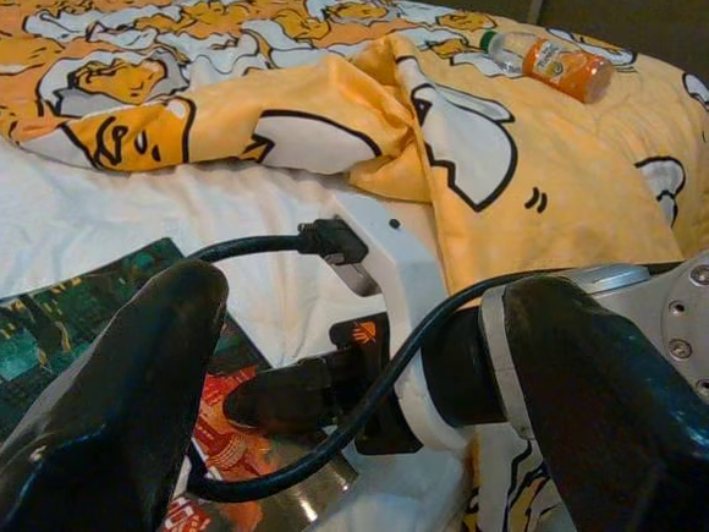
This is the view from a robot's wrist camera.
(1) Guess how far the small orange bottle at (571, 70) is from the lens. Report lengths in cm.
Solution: 60.0 cm
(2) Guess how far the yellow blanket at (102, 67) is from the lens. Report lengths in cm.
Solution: 60.4 cm
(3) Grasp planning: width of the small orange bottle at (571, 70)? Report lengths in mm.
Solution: 50 mm
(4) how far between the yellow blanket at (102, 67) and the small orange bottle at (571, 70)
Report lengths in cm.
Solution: 56.7 cm
